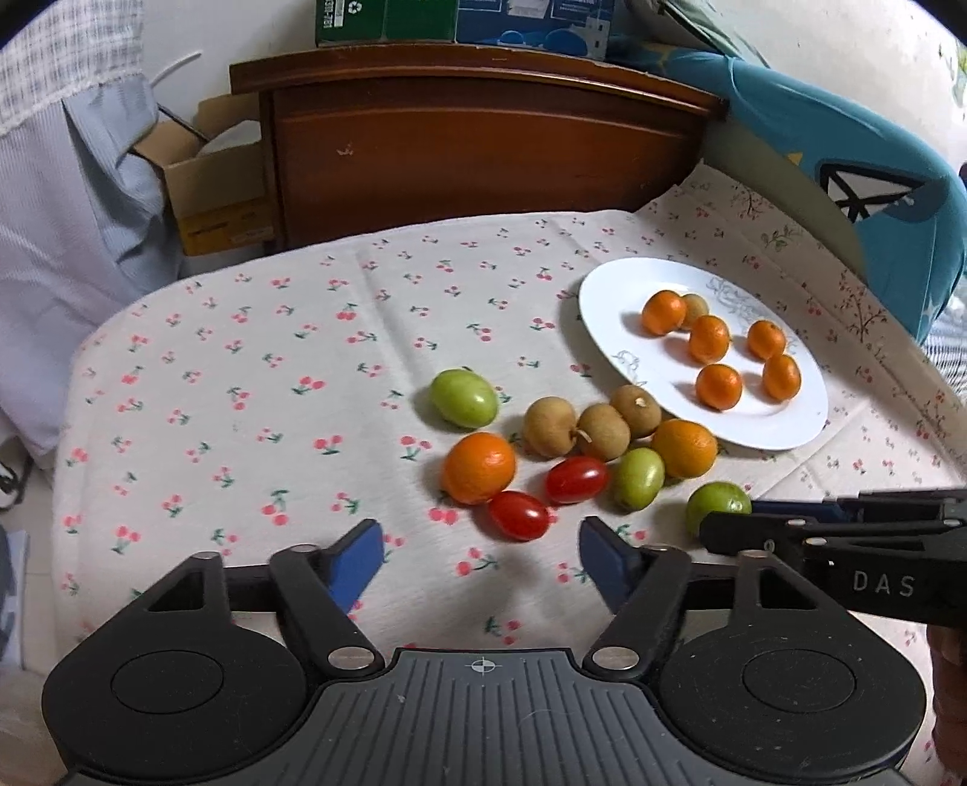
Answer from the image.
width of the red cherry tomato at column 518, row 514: 2.5 centimeters
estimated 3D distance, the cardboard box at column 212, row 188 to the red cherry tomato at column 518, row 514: 50.3 centimeters
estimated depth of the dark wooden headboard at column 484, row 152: 37.4 centimeters
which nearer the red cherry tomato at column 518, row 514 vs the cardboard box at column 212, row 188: the red cherry tomato
